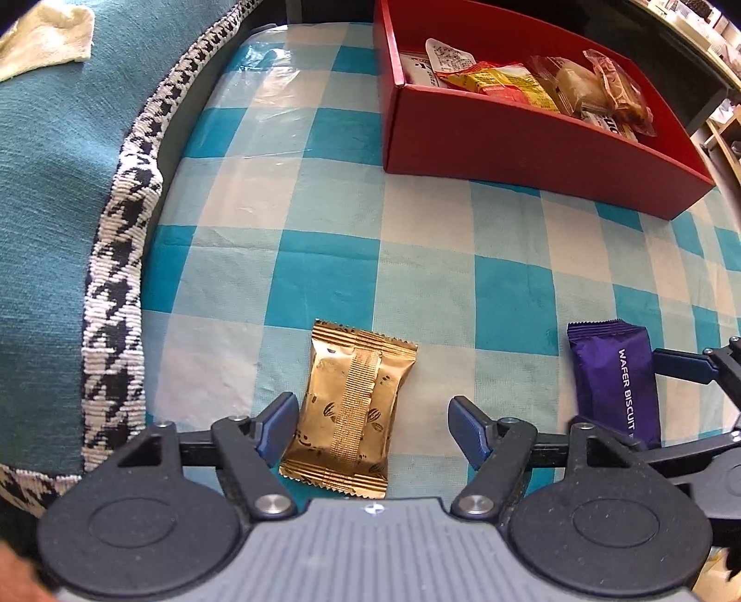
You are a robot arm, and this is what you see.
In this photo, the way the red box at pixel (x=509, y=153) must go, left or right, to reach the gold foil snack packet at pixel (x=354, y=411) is left.
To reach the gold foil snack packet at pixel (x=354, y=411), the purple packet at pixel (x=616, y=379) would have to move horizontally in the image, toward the left.
